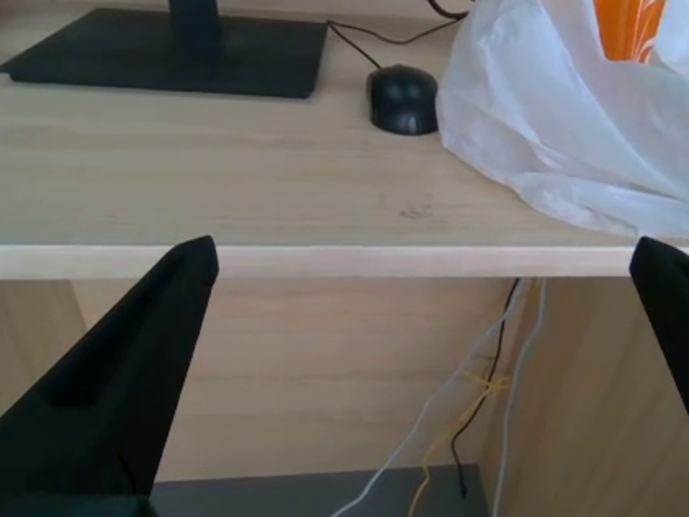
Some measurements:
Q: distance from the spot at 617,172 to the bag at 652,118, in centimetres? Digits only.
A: 3.2
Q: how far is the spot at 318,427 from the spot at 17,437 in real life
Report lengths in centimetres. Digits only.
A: 100.3
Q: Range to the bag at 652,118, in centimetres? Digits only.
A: 23.3
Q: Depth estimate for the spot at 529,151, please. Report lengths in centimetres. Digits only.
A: 28.9
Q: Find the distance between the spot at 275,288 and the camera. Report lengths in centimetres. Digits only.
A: 81.8
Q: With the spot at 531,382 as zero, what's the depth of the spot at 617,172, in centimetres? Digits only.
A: -58.4
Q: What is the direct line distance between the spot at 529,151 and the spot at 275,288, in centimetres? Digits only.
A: 57.7
